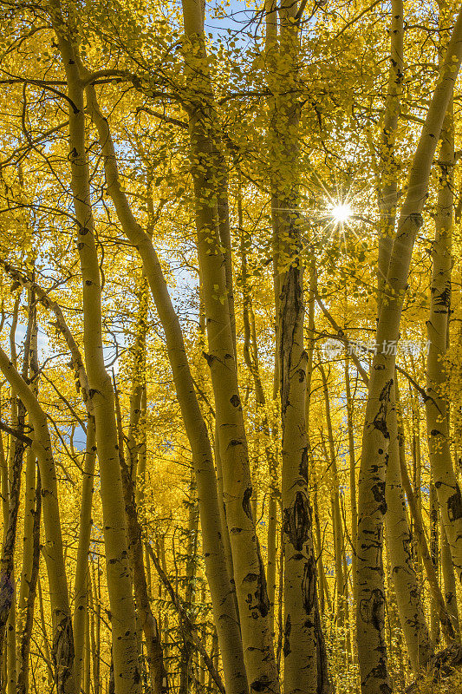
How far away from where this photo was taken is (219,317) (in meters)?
3.27

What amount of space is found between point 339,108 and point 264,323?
7235 mm

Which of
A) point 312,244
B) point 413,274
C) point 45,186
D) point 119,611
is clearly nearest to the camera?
point 312,244

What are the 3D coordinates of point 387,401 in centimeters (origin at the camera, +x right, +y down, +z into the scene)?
(103, 36, 337)

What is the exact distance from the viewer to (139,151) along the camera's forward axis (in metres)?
2.99

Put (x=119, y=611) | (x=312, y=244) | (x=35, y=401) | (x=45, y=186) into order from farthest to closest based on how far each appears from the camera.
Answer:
(x=45, y=186)
(x=35, y=401)
(x=119, y=611)
(x=312, y=244)

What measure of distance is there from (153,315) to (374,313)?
349cm

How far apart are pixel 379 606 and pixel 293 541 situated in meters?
0.76

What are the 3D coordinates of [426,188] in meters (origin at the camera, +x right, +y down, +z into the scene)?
(1.32, -1.07, 3.45)

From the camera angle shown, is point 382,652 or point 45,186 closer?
point 382,652

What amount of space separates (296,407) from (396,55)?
3.26 meters

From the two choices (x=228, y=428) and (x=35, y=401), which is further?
(x=35, y=401)

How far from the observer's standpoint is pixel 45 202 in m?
6.27

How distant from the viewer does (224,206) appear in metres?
3.88

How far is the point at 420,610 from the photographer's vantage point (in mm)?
4012

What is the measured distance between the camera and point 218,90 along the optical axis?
9.39 ft

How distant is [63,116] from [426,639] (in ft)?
22.7

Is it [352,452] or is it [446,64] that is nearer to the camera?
[446,64]

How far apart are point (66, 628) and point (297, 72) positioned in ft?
13.2

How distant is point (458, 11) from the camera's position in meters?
4.27

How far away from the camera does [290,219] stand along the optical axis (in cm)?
338

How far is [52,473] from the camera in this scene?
12.8 ft

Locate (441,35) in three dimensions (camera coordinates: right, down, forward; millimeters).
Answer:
(2063, -3053, 5008)
